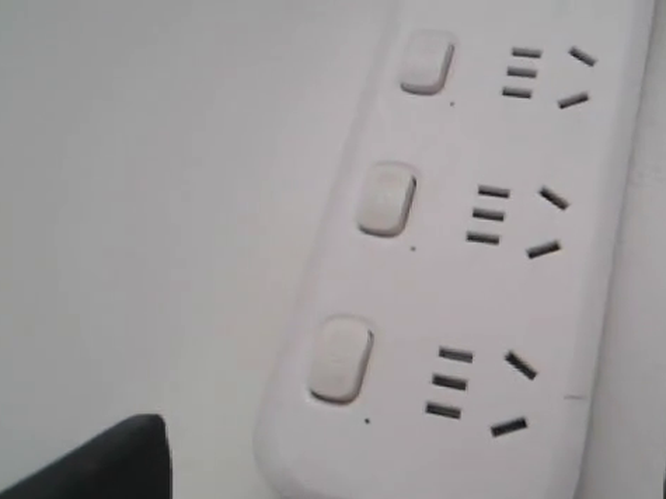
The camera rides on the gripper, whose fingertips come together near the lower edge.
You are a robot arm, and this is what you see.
Question: Tell me the along-axis distance from the gripper's tips to the power strip at column 426, row 400. I need it in millimeters. Answer in a sentence.
Answer: The forward distance from the fingertips along the approach axis to the power strip at column 426, row 400 is 32 millimetres.

